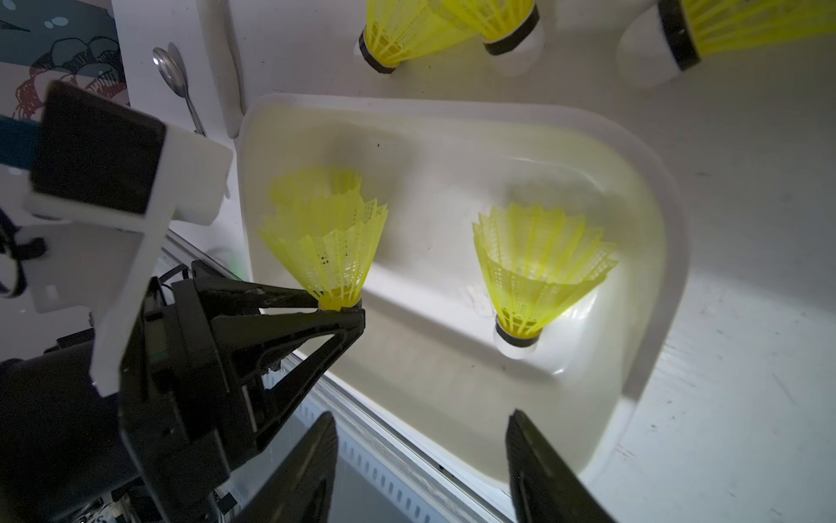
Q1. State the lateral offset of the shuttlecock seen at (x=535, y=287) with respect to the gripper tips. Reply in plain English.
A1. 5.8 cm right.

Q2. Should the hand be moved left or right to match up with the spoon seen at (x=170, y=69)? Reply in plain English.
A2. My answer: left.

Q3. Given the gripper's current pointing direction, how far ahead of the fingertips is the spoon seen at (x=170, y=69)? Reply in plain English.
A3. 31.2 cm more.

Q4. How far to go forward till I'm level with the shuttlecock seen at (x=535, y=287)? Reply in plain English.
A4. 6.1 cm or so.

